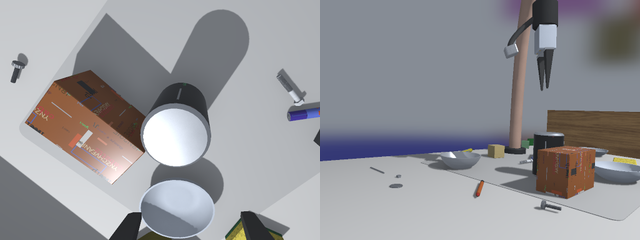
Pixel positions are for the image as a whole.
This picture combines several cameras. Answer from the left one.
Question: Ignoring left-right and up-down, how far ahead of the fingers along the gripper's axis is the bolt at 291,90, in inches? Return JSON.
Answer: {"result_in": 8}

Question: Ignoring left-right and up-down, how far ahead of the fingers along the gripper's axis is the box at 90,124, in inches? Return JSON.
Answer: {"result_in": 5}

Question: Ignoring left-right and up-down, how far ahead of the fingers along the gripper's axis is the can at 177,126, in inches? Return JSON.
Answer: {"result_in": 4}

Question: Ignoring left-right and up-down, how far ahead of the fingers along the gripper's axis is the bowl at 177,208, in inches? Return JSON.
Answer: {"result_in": 9}

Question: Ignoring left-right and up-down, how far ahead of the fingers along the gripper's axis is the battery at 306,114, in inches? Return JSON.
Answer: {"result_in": 8}

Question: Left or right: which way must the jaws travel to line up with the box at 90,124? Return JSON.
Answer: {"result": "left"}

